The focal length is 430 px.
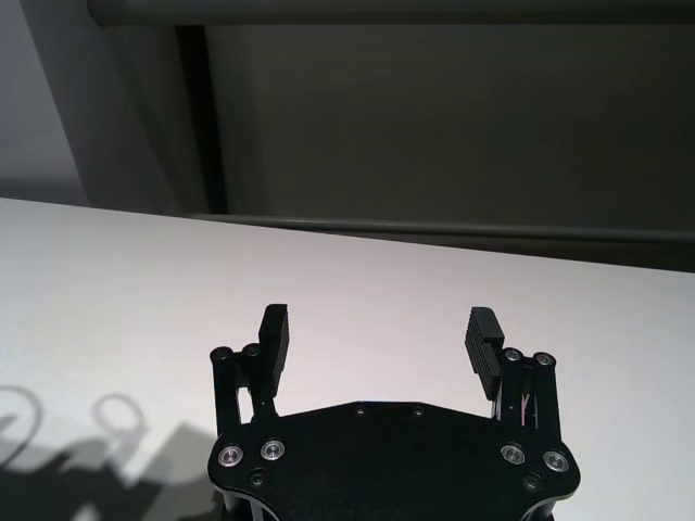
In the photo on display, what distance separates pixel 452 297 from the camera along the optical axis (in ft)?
1.228

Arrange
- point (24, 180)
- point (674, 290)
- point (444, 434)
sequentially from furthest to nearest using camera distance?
point (24, 180) → point (674, 290) → point (444, 434)

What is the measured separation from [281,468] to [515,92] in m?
0.869

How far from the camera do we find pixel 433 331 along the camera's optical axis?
33.6 cm

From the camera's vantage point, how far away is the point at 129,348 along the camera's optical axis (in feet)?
1.053

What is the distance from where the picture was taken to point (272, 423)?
0.114m

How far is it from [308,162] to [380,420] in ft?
2.806

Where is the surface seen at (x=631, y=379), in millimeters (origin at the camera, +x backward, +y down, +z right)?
(-289, 78, 192)

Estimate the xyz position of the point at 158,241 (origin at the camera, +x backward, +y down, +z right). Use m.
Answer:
(-0.470, -0.026, -0.212)

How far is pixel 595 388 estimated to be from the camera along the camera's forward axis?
0.929 feet

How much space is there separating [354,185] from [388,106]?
0.588 feet

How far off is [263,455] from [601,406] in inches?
9.76

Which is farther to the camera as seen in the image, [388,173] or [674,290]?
[388,173]

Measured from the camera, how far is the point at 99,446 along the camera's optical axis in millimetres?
248

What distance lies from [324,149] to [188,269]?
0.555 meters

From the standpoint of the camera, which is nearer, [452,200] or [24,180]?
[24,180]

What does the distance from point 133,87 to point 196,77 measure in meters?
0.205

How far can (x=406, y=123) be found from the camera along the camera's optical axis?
0.860 m

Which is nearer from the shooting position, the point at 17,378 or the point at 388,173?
the point at 17,378

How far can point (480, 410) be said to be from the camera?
0.879 ft

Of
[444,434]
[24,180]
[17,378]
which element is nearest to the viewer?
[444,434]

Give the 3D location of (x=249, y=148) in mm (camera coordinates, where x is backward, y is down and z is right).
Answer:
(-926, -254, -219)

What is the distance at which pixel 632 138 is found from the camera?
831 millimetres
